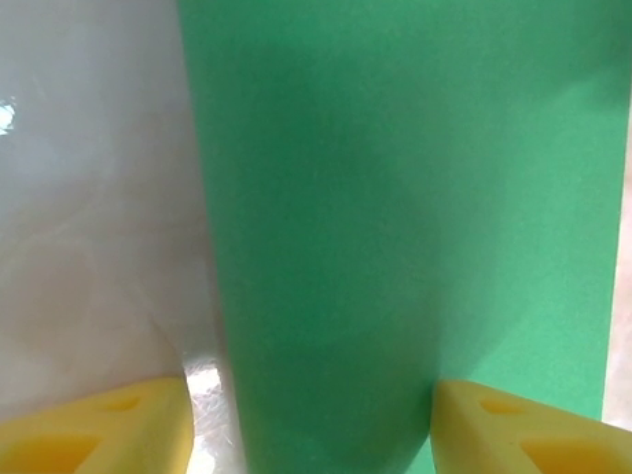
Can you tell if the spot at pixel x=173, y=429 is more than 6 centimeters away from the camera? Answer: Yep
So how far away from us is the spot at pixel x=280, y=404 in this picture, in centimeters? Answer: Its depth is about 9.9 centimeters.
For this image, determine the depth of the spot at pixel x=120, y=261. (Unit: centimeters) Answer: I'd say 8.2 centimeters.
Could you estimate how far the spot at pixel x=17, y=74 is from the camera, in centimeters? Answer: Close to 6.8 centimeters.
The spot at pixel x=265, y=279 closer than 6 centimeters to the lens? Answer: Nope
